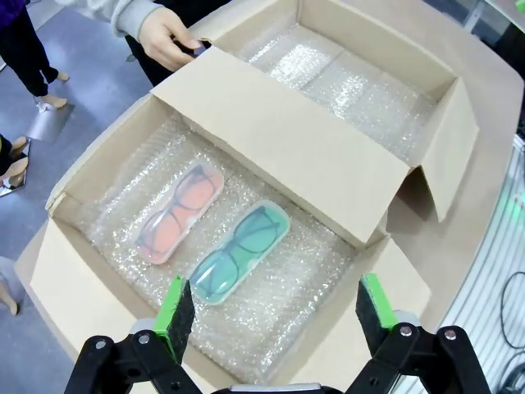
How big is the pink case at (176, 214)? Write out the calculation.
Actual size ≈ 17.2 cm
Opposite edges: (143, 257), (213, 168)
Size in the image = sqrt((213 - 143)^2 + (257 - 168)^2) = 113 px
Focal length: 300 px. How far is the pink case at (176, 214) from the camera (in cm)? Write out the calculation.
Depth = focal length * actual size / size in the image = 300 * 17.2 / 113 = 45.7 cm
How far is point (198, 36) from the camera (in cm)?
43.0
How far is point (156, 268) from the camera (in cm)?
40.4
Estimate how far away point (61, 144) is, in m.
1.505
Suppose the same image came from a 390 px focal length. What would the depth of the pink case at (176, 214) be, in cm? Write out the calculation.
Depth = focal length * actual size / size in the image = 390 * 17.2 / 113 = 59.4 cm
